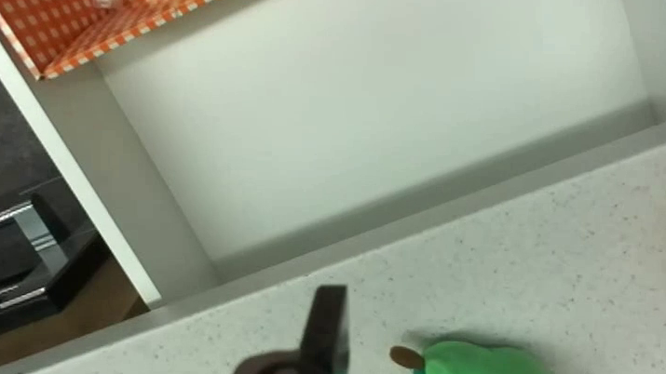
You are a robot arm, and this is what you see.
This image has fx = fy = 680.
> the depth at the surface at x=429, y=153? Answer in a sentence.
Looking through the camera, the surface at x=429, y=153 is about 19.9 in away.
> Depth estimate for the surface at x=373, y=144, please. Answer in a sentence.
The distance from the camera to the surface at x=373, y=144 is 20.0 in.
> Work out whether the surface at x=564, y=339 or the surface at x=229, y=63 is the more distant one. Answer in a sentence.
Of the surface at x=564, y=339 and the surface at x=229, y=63, the more remote from the camera is the surface at x=229, y=63.
